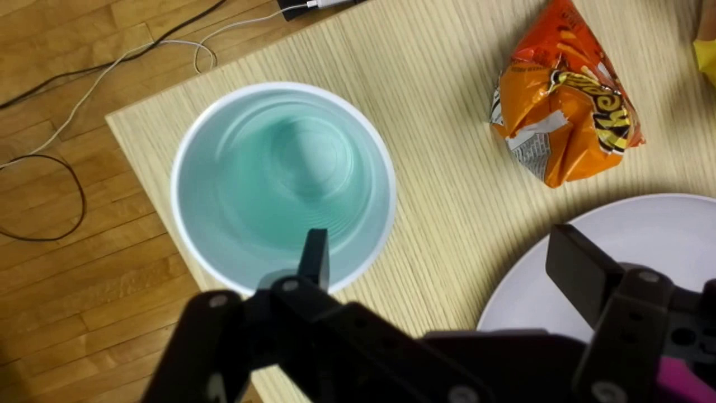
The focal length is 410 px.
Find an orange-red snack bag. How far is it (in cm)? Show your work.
Location: (565, 121)
Opposite edges: (519, 44), (601, 170)
Size in the image = √((601 − 519)² + (170 − 44)²) = 150 px
Physical size ≈ 8.8 cm
Distance from the camera = focal length × physical size ÷ size in the image = 410 × 8.8 ÷ 150 = 24.1 cm
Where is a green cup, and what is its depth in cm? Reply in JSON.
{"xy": [282, 172], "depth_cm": 27.4}
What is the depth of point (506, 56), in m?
0.275
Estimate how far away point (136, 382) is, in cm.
109.9
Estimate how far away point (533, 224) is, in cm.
30.5
